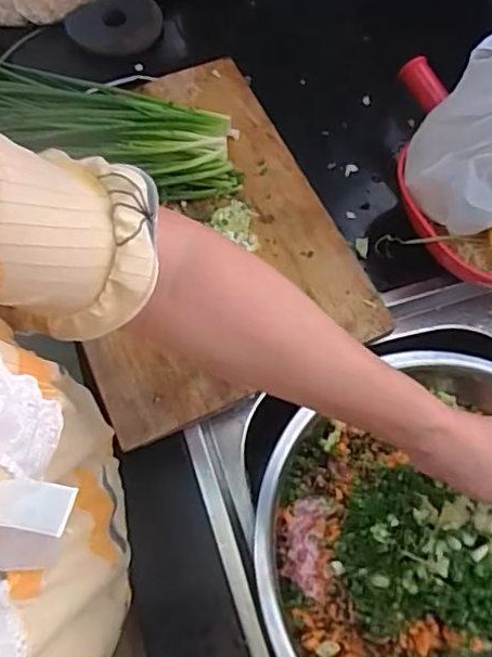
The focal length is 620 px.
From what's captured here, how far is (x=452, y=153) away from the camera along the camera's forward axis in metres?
0.594

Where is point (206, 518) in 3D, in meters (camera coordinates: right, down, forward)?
(-0.035, 0.169, 0.578)

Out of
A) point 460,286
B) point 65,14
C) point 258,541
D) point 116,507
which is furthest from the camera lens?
point 65,14

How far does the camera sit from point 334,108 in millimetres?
747

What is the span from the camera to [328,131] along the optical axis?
72.8 cm

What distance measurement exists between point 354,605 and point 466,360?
10.51 inches

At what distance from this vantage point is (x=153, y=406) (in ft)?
1.892

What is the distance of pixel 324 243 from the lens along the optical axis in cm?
64.5

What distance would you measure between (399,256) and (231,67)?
305 millimetres

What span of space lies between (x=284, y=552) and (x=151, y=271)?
0.344 metres

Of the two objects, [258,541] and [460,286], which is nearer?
[258,541]

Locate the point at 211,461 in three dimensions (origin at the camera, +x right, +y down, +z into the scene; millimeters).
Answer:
(-32, 122, 594)

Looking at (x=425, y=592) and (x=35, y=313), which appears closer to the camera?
(x=35, y=313)

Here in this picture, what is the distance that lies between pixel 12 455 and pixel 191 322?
13.3 centimetres

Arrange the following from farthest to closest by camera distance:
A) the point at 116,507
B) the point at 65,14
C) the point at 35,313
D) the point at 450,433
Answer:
1. the point at 65,14
2. the point at 116,507
3. the point at 450,433
4. the point at 35,313

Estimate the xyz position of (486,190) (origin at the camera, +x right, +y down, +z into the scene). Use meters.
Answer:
(0.225, -0.131, 0.573)

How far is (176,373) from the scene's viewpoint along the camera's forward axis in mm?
590

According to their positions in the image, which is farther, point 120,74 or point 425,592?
point 120,74

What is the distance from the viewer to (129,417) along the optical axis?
57.5 centimetres

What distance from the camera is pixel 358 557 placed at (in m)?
0.544

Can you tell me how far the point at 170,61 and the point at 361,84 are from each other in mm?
248

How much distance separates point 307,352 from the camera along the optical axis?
396 millimetres

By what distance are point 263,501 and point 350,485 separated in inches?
3.24
